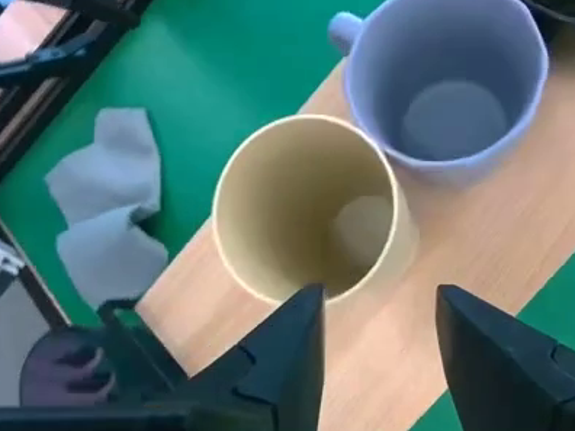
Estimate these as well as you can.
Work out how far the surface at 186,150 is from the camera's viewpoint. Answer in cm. 54.8 centimetres from the camera.
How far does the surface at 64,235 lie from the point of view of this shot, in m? Depth: 0.555 metres.
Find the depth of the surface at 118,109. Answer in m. Looks like 0.585 metres.
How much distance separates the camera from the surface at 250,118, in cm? 52.2 centimetres.
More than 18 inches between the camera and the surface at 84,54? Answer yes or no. yes
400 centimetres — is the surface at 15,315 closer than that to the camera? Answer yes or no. yes
